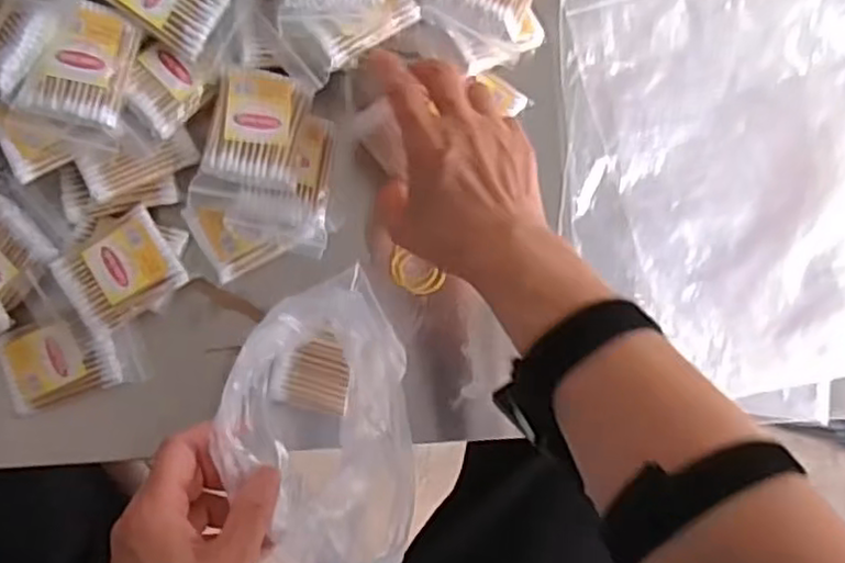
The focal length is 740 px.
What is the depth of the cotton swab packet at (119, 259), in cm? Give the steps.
Edge pixels: (70, 304), (167, 239)
Actual size: about 7.5 cm
Size in pixels = sqrt((167 - 70)^2 + (304 - 239)^2) = 117 px
Depth = focal length * actual size / size in pixels = 740 * 7.5 / 117 = 47.4 cm
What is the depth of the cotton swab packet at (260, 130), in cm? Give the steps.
Edge pixels: (264, 70), (244, 187)
Actual size: about 7.3 cm
Size in pixels = sqrt((264 - 244)^2 + (187 - 70)^2) = 119 px
Depth = focal length * actual size / size in pixels = 740 * 7.3 / 119 = 45.4 cm
